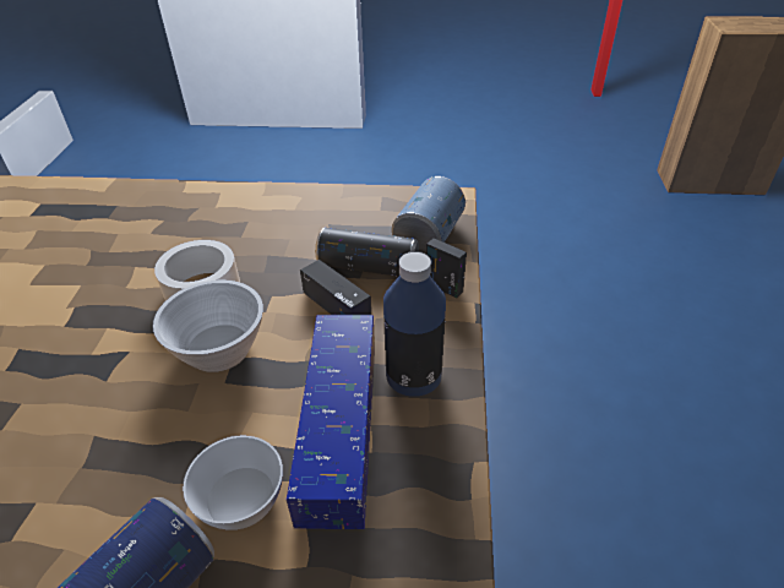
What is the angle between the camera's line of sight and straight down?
48°.
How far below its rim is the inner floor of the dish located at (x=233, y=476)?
0.035 meters.
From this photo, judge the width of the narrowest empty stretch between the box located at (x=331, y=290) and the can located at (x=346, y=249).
0.018 meters.
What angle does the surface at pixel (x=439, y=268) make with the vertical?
0°.
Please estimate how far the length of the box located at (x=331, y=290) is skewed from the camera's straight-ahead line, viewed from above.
43°.
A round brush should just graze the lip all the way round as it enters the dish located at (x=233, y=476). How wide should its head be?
0.085 meters.
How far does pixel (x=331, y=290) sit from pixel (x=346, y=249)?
0.081 meters.
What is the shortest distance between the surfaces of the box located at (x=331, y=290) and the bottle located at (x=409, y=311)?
0.067 meters.
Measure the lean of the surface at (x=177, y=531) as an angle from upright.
62°.
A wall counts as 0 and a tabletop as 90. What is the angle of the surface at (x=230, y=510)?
90°.
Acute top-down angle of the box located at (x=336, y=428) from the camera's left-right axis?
89°.
